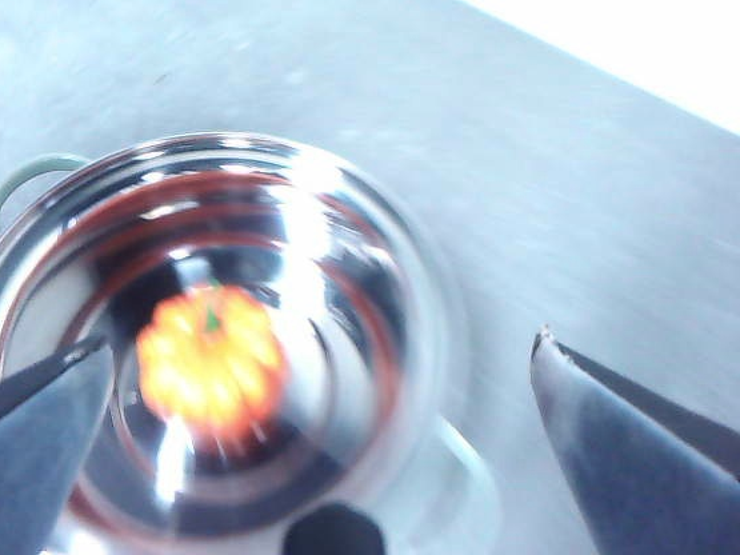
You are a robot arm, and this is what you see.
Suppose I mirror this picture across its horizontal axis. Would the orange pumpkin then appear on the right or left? left
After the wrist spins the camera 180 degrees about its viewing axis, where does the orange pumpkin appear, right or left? right
